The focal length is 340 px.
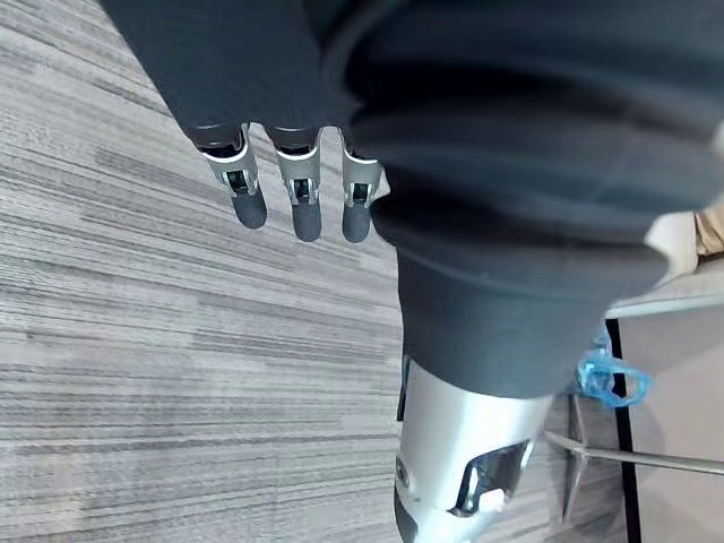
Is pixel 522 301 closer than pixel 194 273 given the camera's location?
Yes

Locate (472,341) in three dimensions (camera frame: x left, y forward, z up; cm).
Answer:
(-2.1, 7.1, -1.2)

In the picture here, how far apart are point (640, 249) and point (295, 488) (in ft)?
2.147

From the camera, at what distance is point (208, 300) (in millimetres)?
540

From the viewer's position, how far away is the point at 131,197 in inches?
19.60

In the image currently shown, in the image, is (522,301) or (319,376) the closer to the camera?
(522,301)

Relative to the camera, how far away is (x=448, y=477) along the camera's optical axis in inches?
3.52

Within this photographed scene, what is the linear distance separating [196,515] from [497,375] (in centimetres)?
59.4

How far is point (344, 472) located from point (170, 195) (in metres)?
0.566

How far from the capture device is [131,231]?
1.617 ft

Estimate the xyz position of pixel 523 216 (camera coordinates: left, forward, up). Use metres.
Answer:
(-0.026, 0.058, 0.011)

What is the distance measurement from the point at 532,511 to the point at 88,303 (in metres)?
1.127

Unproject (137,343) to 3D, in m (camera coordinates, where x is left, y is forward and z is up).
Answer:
(0.327, 0.478, -0.086)

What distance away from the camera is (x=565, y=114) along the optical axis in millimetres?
49

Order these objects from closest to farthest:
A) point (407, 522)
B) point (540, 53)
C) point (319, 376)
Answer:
1. point (540, 53)
2. point (407, 522)
3. point (319, 376)

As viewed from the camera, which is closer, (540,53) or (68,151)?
(540,53)

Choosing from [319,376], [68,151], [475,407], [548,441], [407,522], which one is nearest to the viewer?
[475,407]

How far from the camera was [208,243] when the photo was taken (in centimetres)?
55.2

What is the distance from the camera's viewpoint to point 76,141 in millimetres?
466

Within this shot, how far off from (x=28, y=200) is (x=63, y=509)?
387 mm

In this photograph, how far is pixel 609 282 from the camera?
2.42 inches

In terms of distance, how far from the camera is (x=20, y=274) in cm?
41.7

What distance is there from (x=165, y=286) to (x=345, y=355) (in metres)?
0.334
